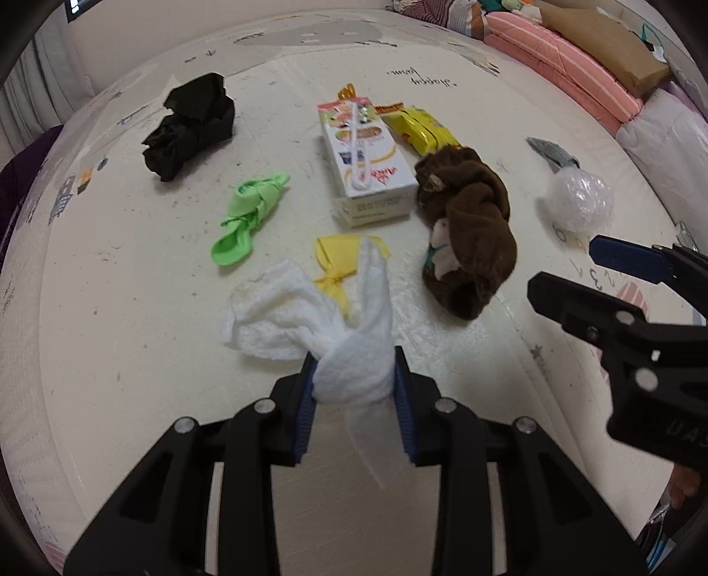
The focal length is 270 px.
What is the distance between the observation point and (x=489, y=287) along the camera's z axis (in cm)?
12.3

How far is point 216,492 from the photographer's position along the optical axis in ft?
0.35

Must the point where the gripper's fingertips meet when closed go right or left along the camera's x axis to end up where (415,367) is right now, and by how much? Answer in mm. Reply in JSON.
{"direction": "right", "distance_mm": 37}

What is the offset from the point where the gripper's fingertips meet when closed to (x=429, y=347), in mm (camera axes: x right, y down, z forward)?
(47, 3, 34)

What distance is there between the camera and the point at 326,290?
0.560 ft

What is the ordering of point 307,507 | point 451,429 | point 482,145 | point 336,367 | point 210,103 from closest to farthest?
point 451,429, point 336,367, point 307,507, point 210,103, point 482,145

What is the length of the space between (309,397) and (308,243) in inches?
4.87

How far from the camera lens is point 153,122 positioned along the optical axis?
10.50 inches

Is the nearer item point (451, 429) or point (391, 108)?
point (451, 429)

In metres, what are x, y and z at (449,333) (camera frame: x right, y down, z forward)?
(0.061, 0.030, 0.168)

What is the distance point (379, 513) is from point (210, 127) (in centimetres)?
34.2

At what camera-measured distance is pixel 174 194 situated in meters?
0.21

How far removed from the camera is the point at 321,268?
18.3cm

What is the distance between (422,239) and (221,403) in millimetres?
178

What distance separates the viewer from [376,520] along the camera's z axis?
0.389ft

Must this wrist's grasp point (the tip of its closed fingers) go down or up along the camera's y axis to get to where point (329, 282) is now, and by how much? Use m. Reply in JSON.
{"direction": "up", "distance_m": 0.039}

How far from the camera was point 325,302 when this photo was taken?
0.11 meters

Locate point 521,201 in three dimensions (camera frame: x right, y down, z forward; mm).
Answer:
(167, -87, 226)

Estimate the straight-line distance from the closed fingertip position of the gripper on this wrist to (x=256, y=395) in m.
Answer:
0.07

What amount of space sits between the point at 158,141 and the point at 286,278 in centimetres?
20.7

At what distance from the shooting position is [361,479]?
0.428 feet

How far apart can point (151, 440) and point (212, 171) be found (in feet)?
0.78

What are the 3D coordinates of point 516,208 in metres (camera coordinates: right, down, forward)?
(0.154, -0.076, 0.220)

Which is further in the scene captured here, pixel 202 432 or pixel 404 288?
pixel 404 288

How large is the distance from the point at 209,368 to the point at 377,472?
11.9 centimetres

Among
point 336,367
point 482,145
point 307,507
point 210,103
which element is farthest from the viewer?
point 482,145

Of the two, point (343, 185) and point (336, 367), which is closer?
point (336, 367)
